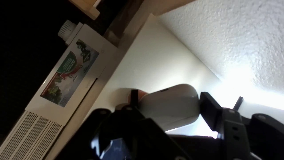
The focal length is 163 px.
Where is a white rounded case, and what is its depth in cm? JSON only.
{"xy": [171, 105], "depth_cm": 16.0}
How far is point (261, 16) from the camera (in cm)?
25.6
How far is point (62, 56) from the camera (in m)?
0.489
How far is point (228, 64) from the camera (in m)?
0.440
